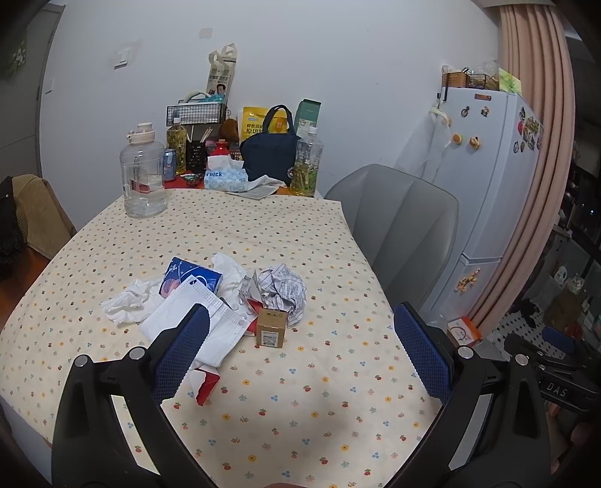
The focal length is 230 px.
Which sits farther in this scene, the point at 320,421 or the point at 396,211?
the point at 396,211

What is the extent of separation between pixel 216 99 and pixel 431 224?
0.943m

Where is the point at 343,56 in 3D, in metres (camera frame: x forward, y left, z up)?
(0.862, -0.213, 0.914)

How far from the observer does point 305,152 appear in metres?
0.694

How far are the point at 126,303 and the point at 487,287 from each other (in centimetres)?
167.6

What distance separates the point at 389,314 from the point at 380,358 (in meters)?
0.092

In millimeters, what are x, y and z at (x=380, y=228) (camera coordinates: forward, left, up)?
(739, -267, 41)

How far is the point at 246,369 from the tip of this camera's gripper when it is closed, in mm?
156

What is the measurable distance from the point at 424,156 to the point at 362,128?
0.422 m

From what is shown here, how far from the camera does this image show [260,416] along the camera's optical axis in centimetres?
17.8

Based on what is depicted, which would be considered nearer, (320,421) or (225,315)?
(320,421)

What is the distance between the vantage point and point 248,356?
240 mm

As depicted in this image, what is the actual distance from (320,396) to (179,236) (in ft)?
1.284

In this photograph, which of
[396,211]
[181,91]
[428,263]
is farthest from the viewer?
[181,91]

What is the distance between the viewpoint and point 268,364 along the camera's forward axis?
0.235m

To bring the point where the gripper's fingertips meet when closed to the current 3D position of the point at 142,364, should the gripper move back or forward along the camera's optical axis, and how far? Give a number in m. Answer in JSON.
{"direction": "back", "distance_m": 0.075}

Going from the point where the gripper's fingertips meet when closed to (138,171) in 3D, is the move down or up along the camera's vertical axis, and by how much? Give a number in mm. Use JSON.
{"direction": "up", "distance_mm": 193}

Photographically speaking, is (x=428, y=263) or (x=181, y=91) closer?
(x=428, y=263)

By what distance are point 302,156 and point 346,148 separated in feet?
1.697

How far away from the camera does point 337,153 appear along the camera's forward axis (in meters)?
1.123

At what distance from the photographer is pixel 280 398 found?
0.659 ft

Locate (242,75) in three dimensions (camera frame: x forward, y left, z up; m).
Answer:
(0.852, 0.269, 0.770)

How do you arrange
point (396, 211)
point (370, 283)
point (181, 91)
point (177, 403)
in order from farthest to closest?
1. point (181, 91)
2. point (396, 211)
3. point (370, 283)
4. point (177, 403)

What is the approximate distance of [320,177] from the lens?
1176 millimetres

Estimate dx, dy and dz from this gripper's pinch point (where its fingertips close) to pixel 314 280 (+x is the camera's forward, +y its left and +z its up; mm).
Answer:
(257, -24, -32)

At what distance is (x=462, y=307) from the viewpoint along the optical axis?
3.692ft

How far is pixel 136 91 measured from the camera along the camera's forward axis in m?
0.761
